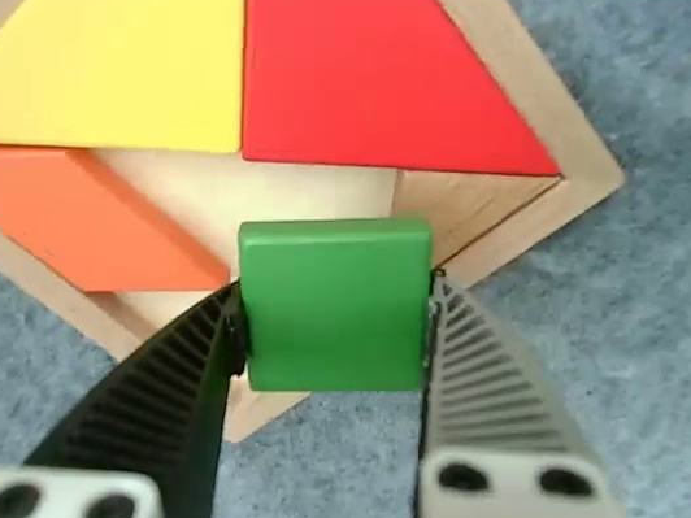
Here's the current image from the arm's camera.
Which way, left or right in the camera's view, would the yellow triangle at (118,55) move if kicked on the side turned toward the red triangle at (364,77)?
Left
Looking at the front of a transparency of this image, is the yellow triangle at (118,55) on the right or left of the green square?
Left
